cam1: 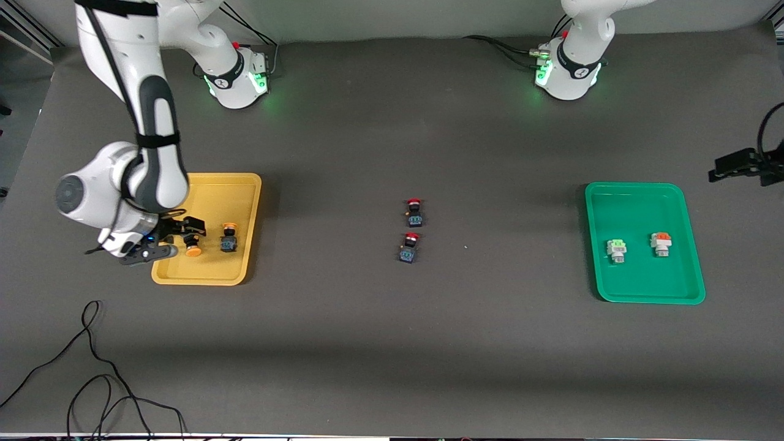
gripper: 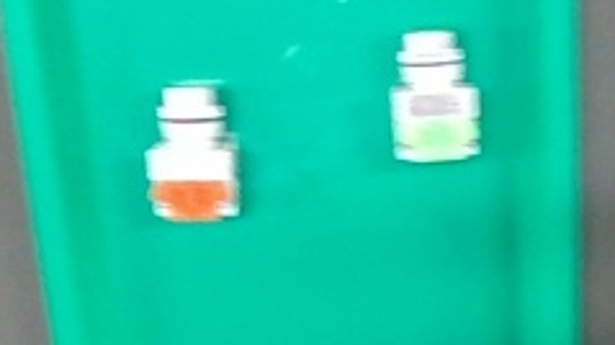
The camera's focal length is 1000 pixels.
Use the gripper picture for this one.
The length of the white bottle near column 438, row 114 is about 6 centimeters.
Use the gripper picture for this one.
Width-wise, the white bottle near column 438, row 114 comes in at 4 centimeters.
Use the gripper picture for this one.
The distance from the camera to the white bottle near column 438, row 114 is 48 centimeters.
